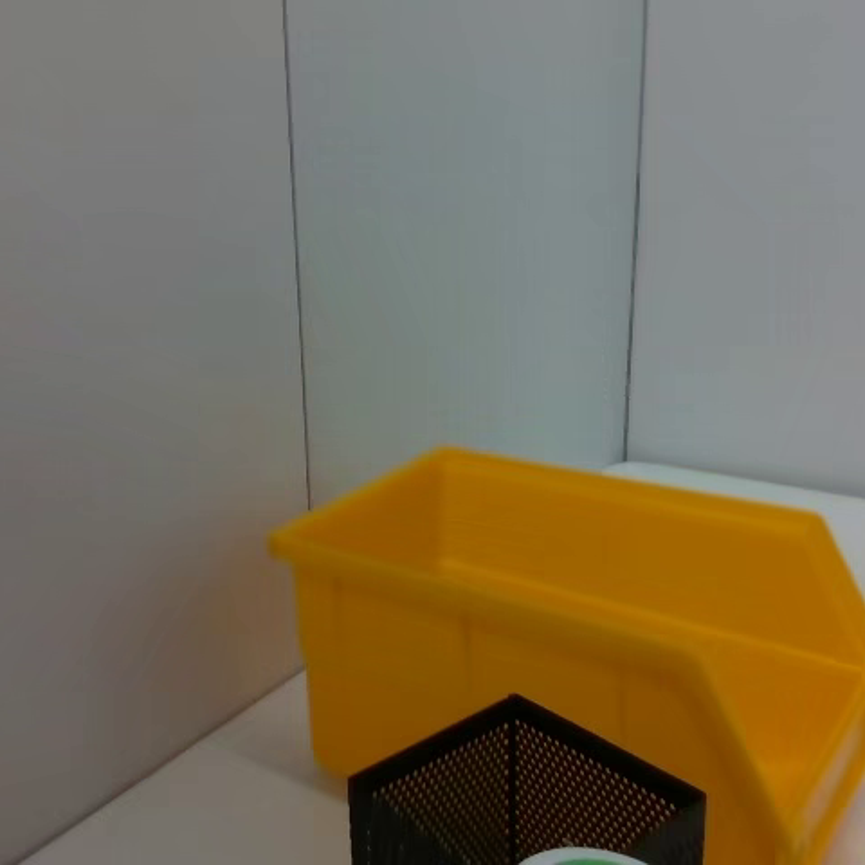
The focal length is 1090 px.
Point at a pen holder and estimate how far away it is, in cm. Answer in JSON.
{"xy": [521, 793], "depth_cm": 36.1}
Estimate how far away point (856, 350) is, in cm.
77.9
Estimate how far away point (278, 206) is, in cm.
52.3
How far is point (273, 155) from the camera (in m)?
0.515
